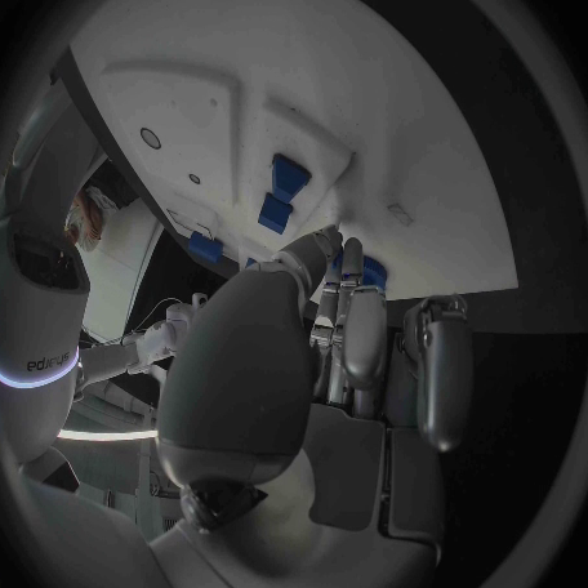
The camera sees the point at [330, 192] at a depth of 11.0 centimetres.
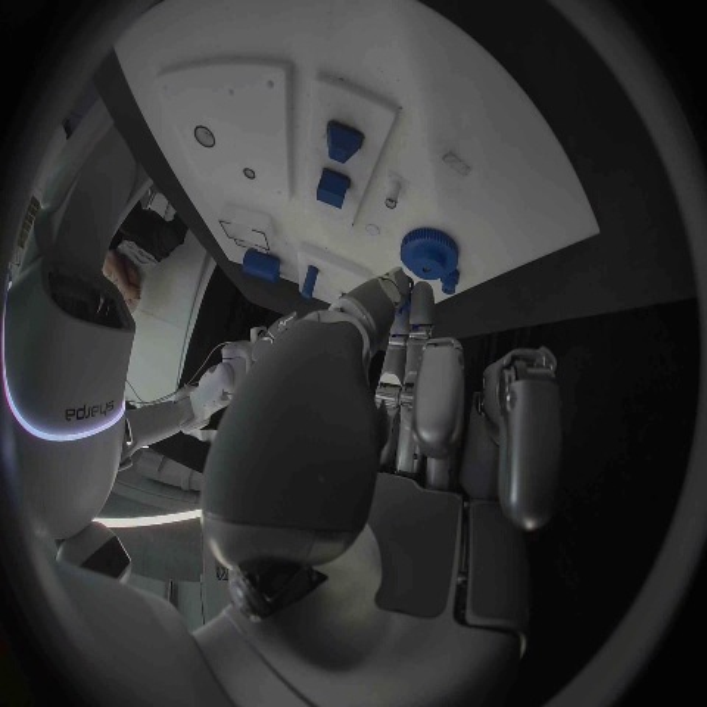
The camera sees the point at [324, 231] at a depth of 21.1 centimetres.
